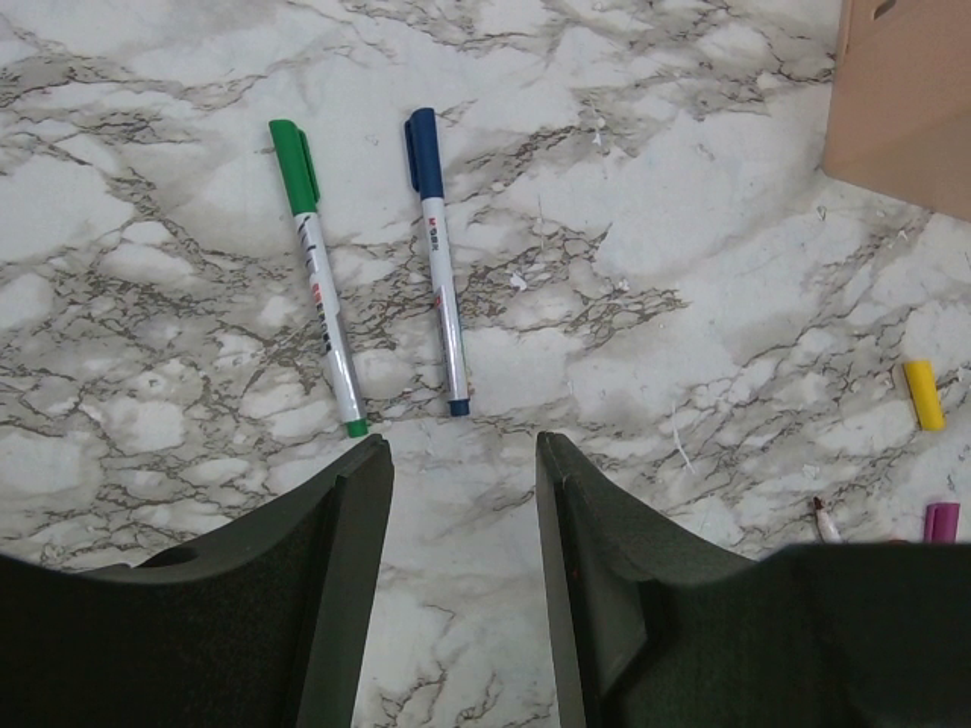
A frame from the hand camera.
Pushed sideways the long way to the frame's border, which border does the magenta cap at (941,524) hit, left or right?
left
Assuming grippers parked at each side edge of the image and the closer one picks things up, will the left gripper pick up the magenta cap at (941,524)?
no
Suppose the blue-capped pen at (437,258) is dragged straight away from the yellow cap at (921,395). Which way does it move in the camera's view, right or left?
left
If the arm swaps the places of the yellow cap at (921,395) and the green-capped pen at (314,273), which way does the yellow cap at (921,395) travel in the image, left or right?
left
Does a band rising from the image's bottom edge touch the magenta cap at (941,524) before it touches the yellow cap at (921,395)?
yes
